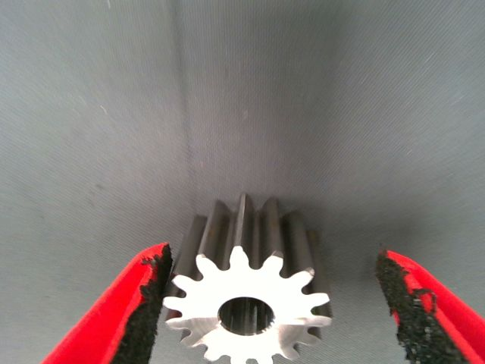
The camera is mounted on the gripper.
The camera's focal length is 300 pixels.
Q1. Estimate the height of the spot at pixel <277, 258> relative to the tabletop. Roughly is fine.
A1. Its height is 3 centimetres.

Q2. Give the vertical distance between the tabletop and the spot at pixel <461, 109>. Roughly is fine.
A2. Its height is 0 centimetres.

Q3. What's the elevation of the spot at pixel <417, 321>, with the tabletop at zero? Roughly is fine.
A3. Its height is 4 centimetres.

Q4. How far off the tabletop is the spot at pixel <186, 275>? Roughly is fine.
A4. It's 3 centimetres up.

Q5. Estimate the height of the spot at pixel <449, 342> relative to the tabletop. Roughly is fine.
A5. Its height is 5 centimetres.

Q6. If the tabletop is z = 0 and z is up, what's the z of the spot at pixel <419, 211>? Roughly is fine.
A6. It's 0 centimetres up.

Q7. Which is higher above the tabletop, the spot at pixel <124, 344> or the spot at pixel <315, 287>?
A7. The spot at pixel <124, 344> is higher.

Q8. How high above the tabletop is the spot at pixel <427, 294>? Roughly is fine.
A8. It's 3 centimetres up.

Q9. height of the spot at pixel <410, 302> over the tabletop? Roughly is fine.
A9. Its height is 3 centimetres.

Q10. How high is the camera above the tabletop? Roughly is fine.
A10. It's 9 centimetres up.

